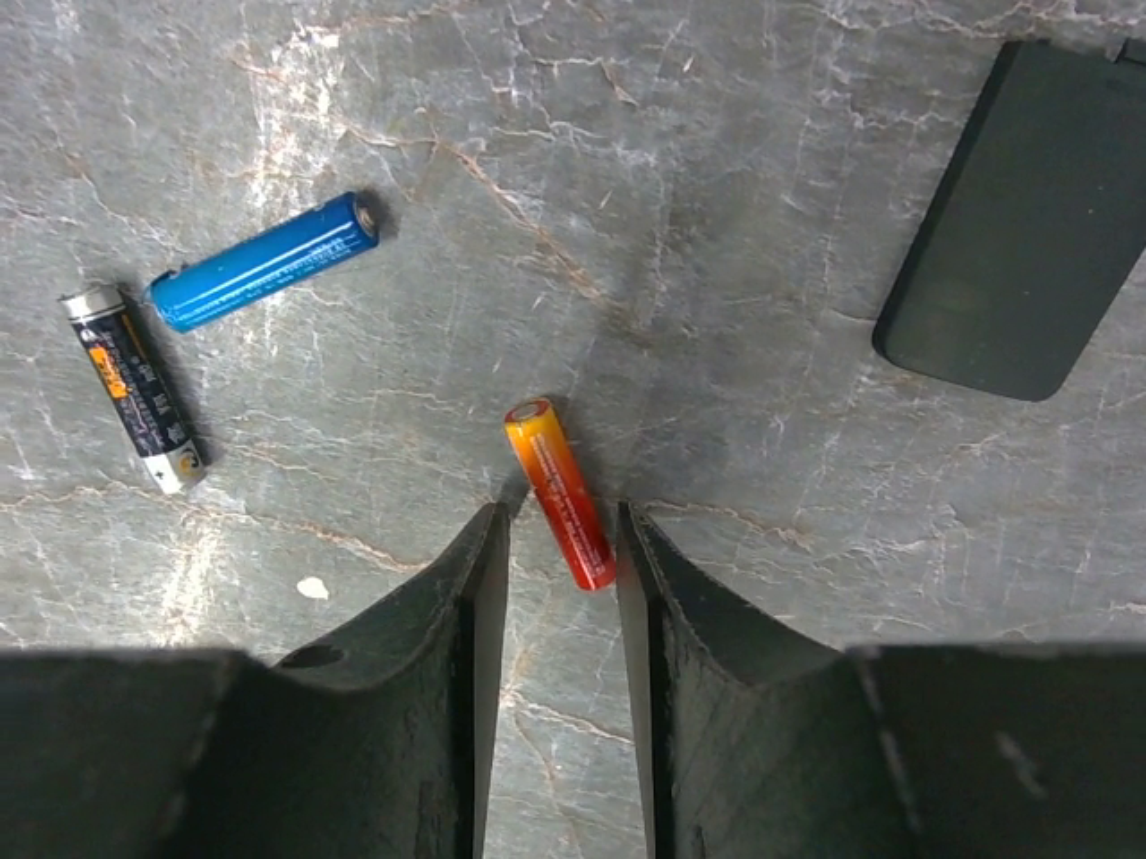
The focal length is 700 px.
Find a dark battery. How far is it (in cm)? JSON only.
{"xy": [97, 312], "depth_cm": 12.8}
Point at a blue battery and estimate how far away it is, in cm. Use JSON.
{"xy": [335, 231], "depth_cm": 12.0}
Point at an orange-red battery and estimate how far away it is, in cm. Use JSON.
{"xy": [534, 433], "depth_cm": 13.6}
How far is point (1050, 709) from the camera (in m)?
0.033
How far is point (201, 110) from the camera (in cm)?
12.0
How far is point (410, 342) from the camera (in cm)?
13.8
